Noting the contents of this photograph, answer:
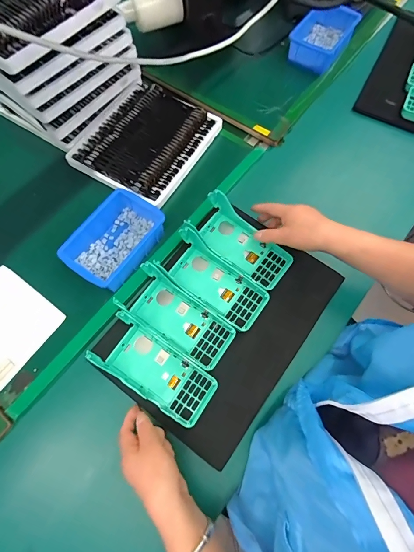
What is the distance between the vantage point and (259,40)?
24.61 inches

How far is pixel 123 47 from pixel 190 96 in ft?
0.482

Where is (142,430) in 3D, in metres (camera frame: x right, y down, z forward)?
(-0.082, 0.196, 0.392)

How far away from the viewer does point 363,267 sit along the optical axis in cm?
42.8

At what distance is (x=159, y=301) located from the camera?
0.488 meters

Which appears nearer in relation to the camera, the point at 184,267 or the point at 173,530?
the point at 173,530

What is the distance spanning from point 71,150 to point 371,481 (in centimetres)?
62.7

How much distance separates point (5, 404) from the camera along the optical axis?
0.429 metres

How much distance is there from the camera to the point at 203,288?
0.486 metres

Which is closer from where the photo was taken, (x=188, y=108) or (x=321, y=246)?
(x=321, y=246)

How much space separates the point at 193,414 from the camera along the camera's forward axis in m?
0.422

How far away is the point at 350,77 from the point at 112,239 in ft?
2.128

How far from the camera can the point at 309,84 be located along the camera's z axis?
2.102 feet

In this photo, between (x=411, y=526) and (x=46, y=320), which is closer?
(x=411, y=526)

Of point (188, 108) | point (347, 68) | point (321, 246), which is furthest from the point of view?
point (347, 68)

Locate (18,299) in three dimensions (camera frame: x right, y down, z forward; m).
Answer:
(-0.295, 0.037, 0.483)

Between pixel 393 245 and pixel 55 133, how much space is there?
1.893 ft

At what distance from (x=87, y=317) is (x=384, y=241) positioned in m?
0.445

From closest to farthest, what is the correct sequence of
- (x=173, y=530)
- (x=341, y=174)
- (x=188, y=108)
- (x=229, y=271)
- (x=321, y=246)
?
(x=173, y=530), (x=321, y=246), (x=229, y=271), (x=188, y=108), (x=341, y=174)

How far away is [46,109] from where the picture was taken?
1.723 ft

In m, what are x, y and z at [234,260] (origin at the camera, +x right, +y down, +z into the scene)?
(0.045, -0.026, 0.504)

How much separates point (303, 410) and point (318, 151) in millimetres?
746

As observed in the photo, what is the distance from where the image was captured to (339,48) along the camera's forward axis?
1.975 feet
